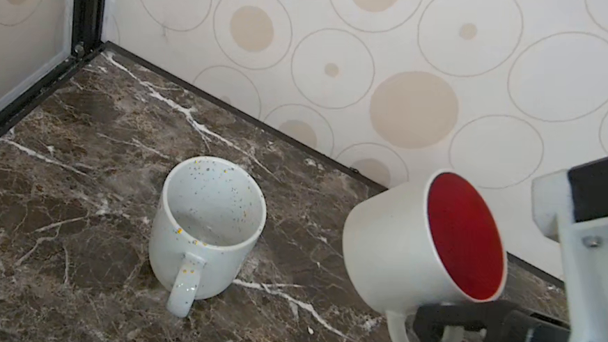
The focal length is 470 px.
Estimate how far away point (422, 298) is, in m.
0.30
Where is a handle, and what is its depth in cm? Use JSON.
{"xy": [191, 267], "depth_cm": 35.1}
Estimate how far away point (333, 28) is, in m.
0.56
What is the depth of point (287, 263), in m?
0.49
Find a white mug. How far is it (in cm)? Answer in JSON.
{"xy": [209, 212], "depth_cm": 46.3}
